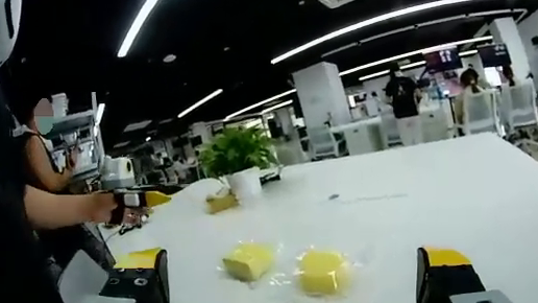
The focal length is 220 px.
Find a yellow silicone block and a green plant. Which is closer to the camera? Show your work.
Yellow silicone block: pixel (323, 269), depth ≈ 29.7 cm
Green plant: pixel (240, 148), depth ≈ 91.9 cm
Depths: 29.7 < 91.9
Closer to the camera: yellow silicone block
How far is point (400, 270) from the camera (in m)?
0.280
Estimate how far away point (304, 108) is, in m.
5.988
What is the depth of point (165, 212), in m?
1.082
